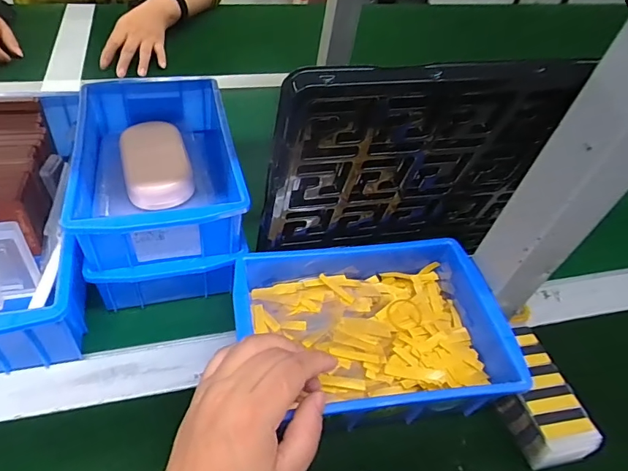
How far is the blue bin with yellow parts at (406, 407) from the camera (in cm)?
35.1
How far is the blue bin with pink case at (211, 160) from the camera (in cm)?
39.1
